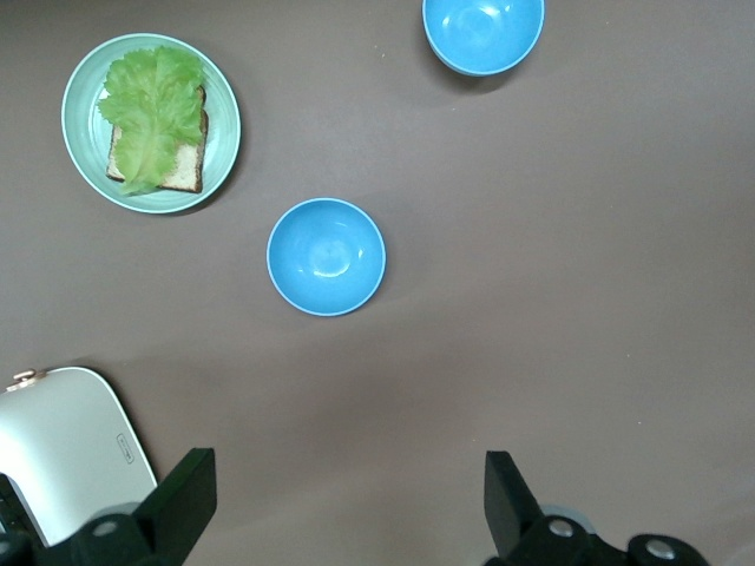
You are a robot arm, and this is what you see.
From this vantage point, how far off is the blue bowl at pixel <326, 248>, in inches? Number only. 22.0
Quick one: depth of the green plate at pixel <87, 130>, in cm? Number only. 52.5
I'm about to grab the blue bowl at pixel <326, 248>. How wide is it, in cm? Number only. 13.6
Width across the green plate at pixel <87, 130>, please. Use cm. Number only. 19.8
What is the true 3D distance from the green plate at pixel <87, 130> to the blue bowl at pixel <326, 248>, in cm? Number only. 30.6
